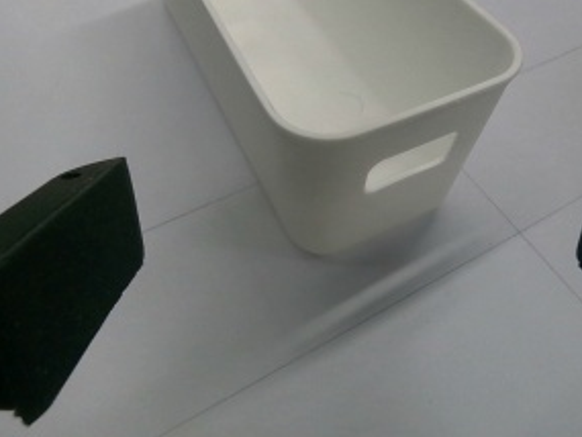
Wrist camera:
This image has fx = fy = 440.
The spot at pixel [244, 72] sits 15.1 cm from the camera.
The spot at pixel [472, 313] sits 19.8 cm from the camera.
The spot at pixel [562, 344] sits 18.8 cm from the camera.
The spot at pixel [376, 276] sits 21.1 cm from the camera.
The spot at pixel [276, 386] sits 18.7 cm from the camera.
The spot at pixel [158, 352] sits 19.9 cm from the camera.
